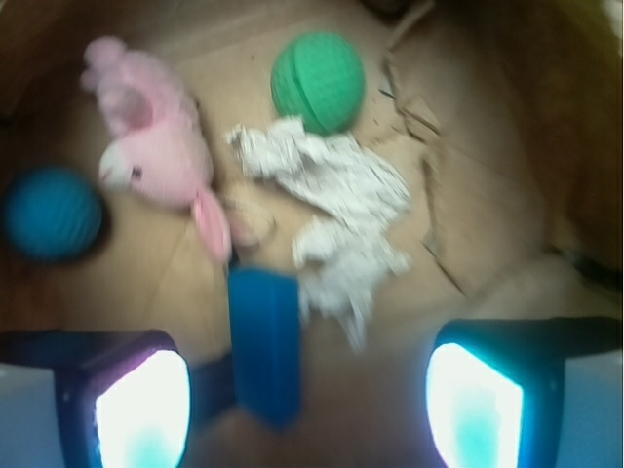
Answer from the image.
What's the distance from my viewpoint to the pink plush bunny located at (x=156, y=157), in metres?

0.124

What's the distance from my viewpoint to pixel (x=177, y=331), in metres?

0.159

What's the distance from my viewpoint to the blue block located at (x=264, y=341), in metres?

0.125

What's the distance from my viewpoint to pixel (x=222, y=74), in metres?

0.158

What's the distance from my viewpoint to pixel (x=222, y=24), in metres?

0.156

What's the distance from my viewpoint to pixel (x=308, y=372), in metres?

0.158

